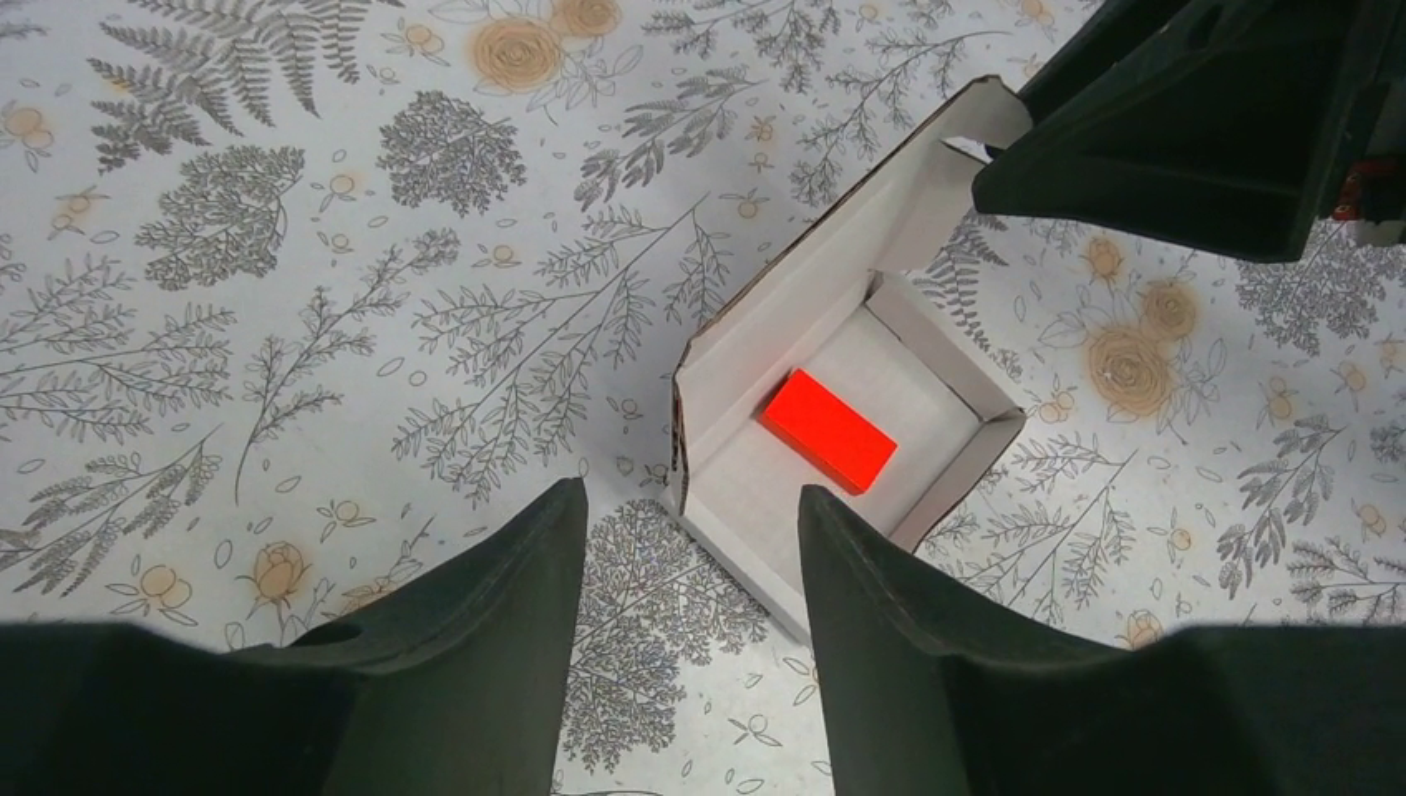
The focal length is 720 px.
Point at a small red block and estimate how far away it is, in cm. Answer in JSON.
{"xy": [808, 415], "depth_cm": 27.9}
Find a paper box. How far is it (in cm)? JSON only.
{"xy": [866, 357], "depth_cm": 30.5}
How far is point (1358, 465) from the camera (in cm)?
32.9
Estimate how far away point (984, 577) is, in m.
0.29
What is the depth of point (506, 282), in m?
0.29
